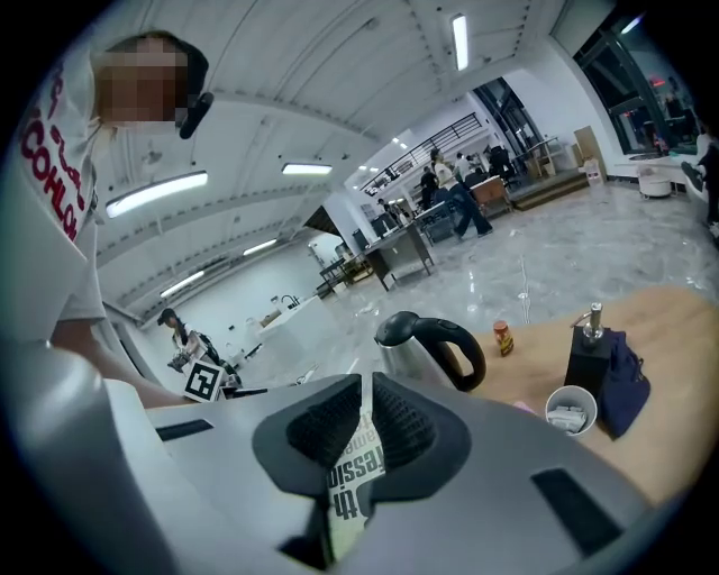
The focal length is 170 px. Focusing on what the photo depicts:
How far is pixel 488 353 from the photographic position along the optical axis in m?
0.353

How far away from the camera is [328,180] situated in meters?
3.960

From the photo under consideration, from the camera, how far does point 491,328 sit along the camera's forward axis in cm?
93.7

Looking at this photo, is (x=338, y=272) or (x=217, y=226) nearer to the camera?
(x=217, y=226)

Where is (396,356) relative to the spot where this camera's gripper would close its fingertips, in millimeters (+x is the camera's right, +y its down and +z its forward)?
(64, 71, 196)

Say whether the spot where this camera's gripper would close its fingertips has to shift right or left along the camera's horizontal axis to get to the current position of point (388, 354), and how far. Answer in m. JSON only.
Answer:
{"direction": "right", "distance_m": 0.050}

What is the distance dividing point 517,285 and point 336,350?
75.96 inches

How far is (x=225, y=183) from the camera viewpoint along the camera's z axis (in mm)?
1948

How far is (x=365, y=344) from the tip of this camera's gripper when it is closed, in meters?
1.682

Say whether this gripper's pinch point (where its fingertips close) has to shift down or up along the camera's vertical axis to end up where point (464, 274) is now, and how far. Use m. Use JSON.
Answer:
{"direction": "up", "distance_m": 0.237}

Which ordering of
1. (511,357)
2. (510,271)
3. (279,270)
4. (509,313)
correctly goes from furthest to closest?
1. (279,270)
2. (510,271)
3. (509,313)
4. (511,357)

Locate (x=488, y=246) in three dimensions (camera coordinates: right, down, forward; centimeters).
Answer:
(167.1, -60.7, 196.7)

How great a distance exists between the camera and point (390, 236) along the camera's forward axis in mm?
2254

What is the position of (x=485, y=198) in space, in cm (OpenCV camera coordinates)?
(236.2, -182.6, 265.0)

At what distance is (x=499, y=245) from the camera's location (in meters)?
1.796

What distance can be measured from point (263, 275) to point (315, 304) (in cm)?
336.6

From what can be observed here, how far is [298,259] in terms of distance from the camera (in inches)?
208.63

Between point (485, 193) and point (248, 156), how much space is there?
4.150 metres

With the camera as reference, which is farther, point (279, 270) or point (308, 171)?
point (279, 270)

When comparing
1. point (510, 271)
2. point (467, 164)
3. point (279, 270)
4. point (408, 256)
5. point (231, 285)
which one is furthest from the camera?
point (279, 270)

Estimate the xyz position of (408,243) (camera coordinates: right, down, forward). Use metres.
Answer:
(0.608, -0.681, 2.314)

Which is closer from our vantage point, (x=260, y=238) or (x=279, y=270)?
(x=260, y=238)

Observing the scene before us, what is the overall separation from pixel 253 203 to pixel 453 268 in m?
3.699

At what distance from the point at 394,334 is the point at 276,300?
5405 mm

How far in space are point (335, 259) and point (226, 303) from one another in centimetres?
355.1

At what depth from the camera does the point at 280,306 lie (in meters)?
4.917

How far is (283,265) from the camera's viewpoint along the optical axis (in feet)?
16.766
